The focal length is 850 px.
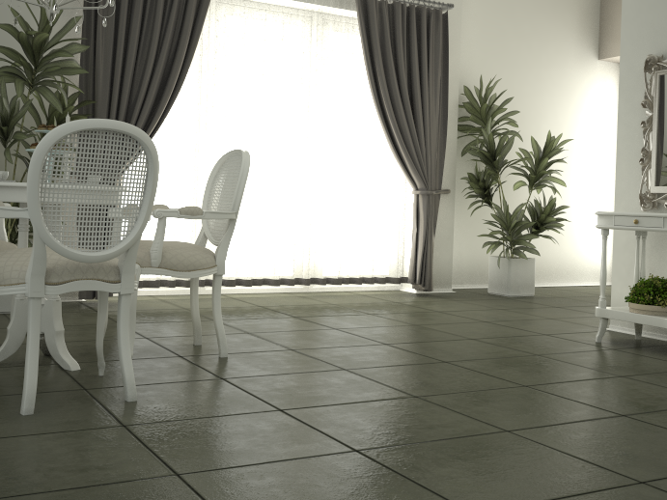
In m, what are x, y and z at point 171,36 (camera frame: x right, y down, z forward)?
(-1.22, -1.61, 6.42)

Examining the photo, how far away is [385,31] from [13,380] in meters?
4.73

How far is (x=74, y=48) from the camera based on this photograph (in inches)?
224

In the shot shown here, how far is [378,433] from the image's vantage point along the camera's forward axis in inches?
117

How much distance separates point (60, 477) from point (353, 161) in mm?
5279

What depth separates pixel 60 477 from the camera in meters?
2.43

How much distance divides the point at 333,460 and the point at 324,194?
4.81 meters

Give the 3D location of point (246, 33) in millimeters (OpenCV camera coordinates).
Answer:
(-705, -1761, 6889)

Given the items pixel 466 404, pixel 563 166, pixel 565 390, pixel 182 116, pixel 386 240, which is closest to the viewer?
pixel 466 404

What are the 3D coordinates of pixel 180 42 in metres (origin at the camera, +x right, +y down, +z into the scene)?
(-1.15, -1.57, 6.44)

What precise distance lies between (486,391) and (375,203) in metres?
3.98

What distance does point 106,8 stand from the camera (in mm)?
6223

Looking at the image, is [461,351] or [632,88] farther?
[632,88]

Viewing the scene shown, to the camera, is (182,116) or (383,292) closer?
(182,116)

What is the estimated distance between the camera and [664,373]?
423 centimetres

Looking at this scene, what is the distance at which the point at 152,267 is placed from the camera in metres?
4.07

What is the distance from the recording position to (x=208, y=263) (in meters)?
4.24

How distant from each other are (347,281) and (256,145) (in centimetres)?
145

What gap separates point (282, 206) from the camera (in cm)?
709

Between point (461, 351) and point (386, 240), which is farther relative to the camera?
point (386, 240)

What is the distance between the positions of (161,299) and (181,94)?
1.61 metres

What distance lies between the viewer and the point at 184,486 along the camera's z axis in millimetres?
2380

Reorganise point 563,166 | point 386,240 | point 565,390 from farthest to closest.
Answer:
point 563,166 > point 386,240 > point 565,390
